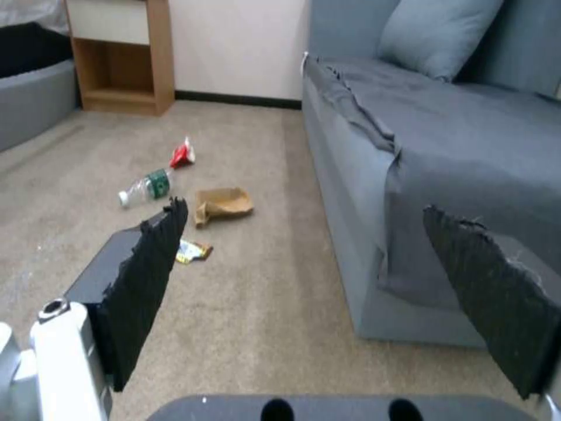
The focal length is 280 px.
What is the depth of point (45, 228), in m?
0.769
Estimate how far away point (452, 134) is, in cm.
53.0
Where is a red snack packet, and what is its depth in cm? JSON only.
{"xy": [184, 154], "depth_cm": 109.6}
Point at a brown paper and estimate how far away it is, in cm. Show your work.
Position in the image: (221, 202)
Edges: (195, 210), (248, 195)
Apparent span = sqrt((248 - 195)^2 + (210 - 195)^2) = 55 px
Actual span ≈ 17.0 cm
Distance = focal length * actual span / apparent span = 280 * 17.0 / 55 = 86.5 cm
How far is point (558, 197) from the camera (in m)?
0.421
